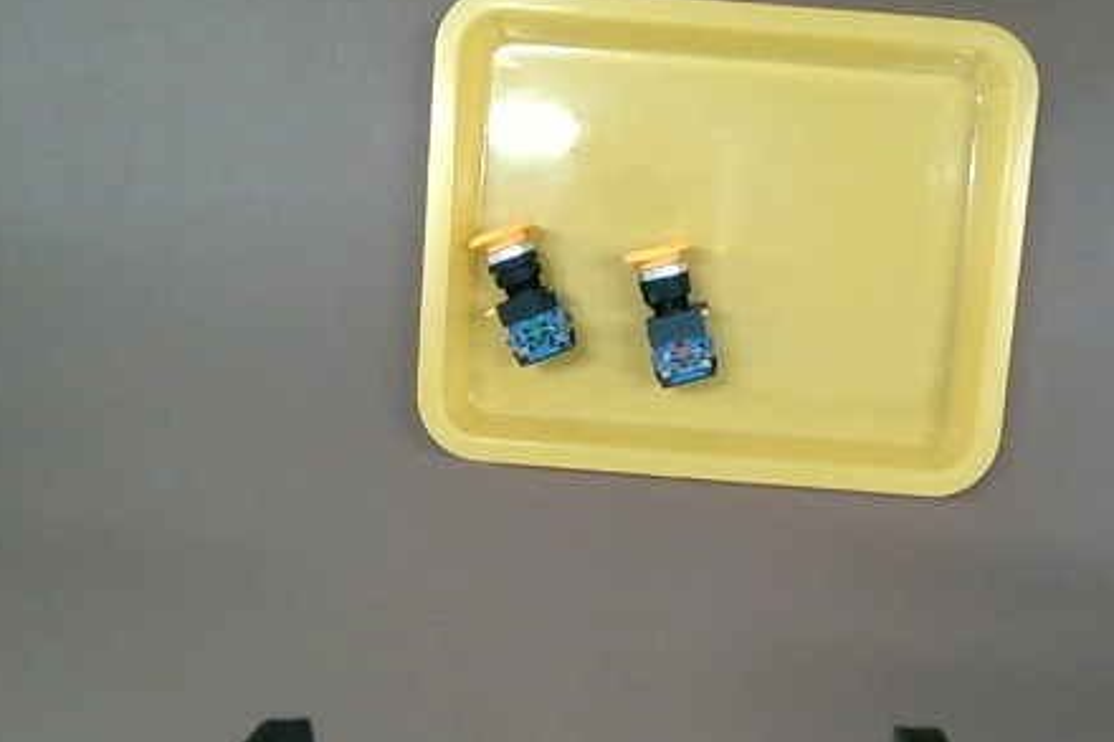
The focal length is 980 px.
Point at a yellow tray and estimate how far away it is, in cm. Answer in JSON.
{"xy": [836, 158], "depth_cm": 57.0}
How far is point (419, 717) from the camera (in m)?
0.609
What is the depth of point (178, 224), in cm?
58.1
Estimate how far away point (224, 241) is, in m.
0.581
